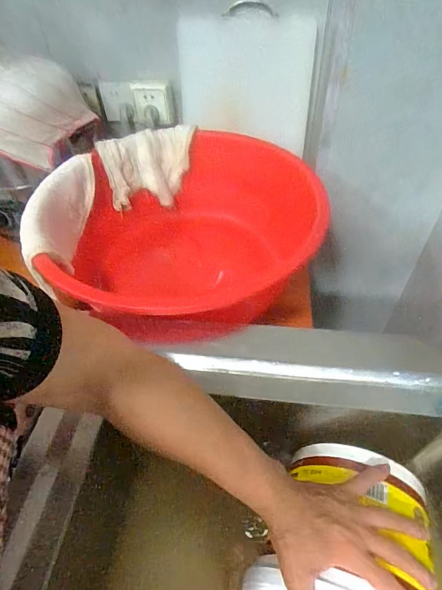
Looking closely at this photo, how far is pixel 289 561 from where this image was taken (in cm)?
33.0

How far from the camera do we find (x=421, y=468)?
1.596ft

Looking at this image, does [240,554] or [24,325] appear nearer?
[24,325]

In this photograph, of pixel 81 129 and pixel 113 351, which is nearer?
pixel 113 351

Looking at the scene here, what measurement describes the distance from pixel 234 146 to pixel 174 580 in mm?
663

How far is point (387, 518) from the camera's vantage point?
370mm

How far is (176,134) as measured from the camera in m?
0.664

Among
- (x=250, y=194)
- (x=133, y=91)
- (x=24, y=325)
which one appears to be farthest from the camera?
(x=250, y=194)

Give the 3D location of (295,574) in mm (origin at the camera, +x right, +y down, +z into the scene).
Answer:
(66, 248, 325)

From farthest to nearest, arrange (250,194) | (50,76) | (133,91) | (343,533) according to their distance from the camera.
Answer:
(250,194)
(133,91)
(50,76)
(343,533)

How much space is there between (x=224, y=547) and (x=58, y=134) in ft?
2.165

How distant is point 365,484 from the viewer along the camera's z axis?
0.398 m

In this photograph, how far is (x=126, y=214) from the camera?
724 millimetres

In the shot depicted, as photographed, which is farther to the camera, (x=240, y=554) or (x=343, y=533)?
(x=240, y=554)

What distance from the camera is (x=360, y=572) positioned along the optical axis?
0.331m

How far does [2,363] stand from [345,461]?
0.379 meters

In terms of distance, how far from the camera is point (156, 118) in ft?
2.327

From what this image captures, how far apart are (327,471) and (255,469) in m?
0.116

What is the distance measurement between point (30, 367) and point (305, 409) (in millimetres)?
296

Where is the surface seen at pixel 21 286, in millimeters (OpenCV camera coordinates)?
(-141, -6, 259)

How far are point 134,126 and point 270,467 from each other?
67.7cm

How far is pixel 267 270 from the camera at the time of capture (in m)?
0.860

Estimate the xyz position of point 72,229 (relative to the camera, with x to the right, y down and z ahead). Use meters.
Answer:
(-0.262, -0.116, 0.647)
